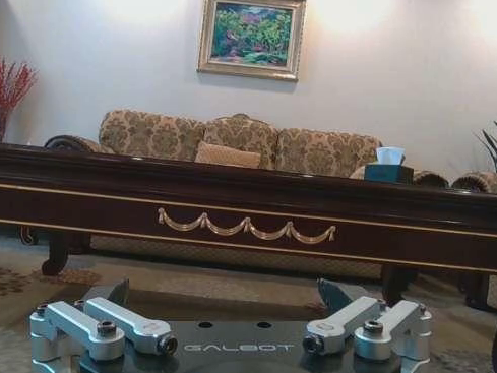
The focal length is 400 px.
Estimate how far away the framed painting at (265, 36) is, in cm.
313.1
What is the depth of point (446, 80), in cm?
309.3
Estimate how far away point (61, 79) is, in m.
3.163
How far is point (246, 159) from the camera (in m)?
2.762
